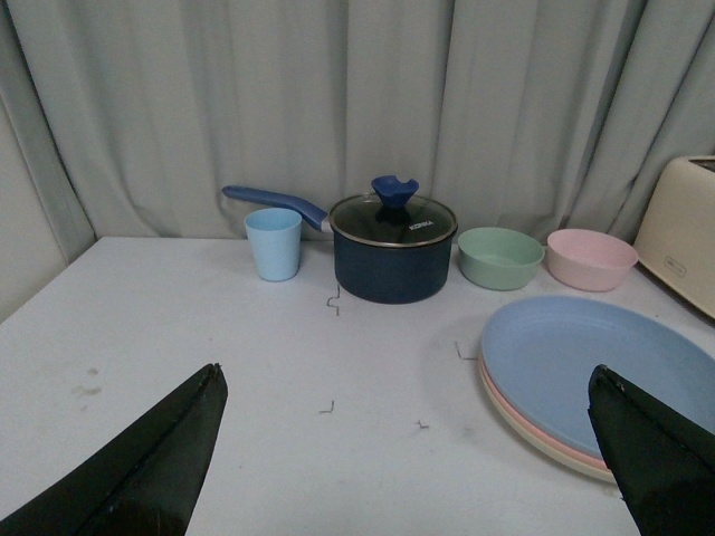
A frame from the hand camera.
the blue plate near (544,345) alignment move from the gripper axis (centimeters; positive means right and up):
20, -24
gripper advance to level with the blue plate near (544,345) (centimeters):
31
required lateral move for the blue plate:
right
